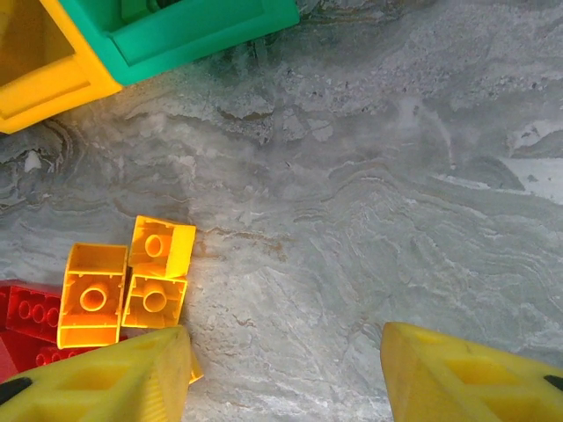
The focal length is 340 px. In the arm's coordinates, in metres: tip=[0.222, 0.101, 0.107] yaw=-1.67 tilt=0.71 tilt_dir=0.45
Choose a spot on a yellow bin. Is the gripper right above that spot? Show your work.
Yellow bin: at (51, 72)
Going straight down, the gripper lands at: (359, 302)
Offset right in the image ≈ -0.178 m
Offset up in the image ≈ 0.145 m
Image right, in the arm's axes = (cos(yaw), sin(yaw)) = (cos(-1.67), sin(-1.67)) = (-0.099, -0.995)
Image up, in the arm's axes = (-sin(yaw), cos(yaw)) = (0.995, -0.099)
Move = offset right × image right + offset up × image up = -0.178 × (-0.099, -0.995) + 0.145 × (0.995, -0.099) = (0.162, 0.163) m
Goal = tip + move = (0.222, 0.101) + (0.162, 0.163) = (0.384, 0.264) m
Length of the move = √(0.162² + 0.163²) = 0.230 m
Lined up (within 0.02 m)? 0.230 ≥ 0.02, so no
